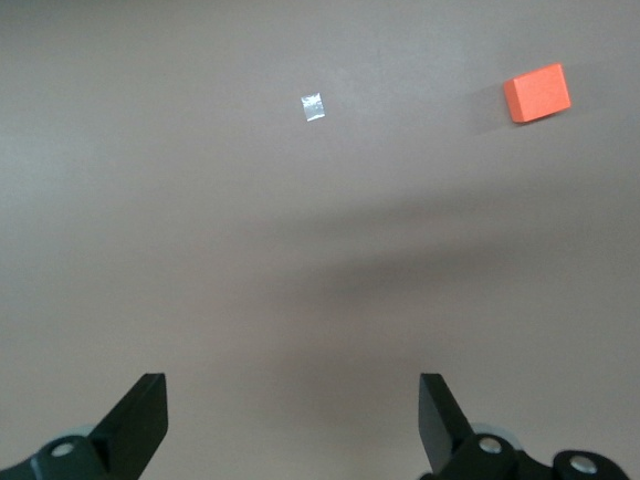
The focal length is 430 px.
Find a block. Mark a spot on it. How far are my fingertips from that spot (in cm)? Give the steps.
Where the fingertips would meet: pixel (295, 381), depth ≈ 16.4 cm
Block: pixel (537, 93), depth ≈ 45.4 cm
Forward = object depth - fingertip depth = 45.4 - 16.4 = 29.0 cm
Right of the fingertips ≈ 24.1 cm
Down from the fingertips ≈ -19.7 cm
Total distance = √(forward² + right² + down²) = √(29.0² + 24.1² + (-19.7)²) = 42.5 cm
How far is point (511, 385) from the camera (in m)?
0.570
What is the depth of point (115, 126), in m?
0.585
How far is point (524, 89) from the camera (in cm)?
45.6
